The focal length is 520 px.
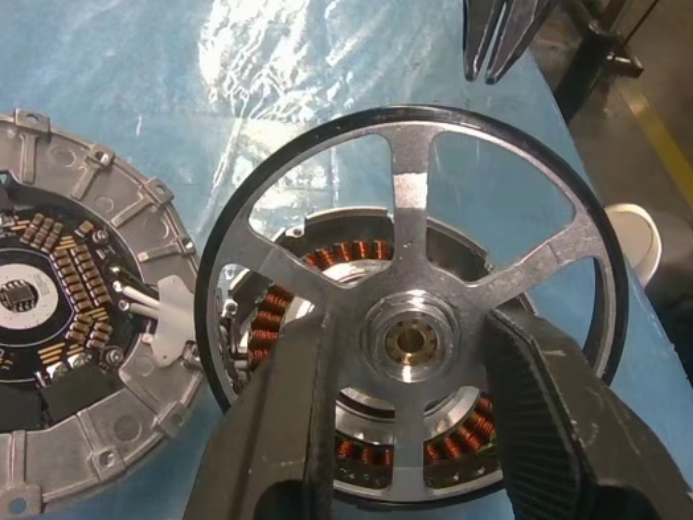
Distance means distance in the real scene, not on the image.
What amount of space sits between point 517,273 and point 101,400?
0.317 feet

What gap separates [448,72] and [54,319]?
260 mm

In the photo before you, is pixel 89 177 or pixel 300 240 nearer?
pixel 89 177

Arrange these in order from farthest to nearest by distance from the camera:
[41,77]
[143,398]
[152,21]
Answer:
[152,21]
[41,77]
[143,398]

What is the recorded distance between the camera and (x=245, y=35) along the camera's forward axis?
0.986ft

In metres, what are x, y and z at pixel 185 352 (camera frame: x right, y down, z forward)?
(-0.041, 0.024, 0.133)

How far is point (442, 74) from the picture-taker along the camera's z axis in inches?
12.01

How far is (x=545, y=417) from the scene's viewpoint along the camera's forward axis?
0.065 metres

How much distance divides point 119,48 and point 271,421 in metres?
0.276

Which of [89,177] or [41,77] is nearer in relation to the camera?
[89,177]

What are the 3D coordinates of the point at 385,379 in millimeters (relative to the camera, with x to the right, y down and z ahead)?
(7, 22, 96)

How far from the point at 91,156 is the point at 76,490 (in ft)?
0.275

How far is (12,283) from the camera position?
0.120 metres

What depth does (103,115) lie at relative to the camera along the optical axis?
24.5 centimetres

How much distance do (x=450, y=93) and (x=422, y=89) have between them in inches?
0.65

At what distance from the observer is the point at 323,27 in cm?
31.7

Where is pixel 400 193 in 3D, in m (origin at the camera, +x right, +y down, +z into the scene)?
(0.009, -0.012, 0.091)

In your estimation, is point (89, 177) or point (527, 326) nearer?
point (527, 326)

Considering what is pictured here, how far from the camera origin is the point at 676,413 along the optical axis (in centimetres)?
18.8

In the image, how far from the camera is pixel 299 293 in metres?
0.096

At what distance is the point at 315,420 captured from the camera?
2.53 inches

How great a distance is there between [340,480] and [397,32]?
290 millimetres

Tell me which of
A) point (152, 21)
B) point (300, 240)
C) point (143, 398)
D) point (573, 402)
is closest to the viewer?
point (573, 402)
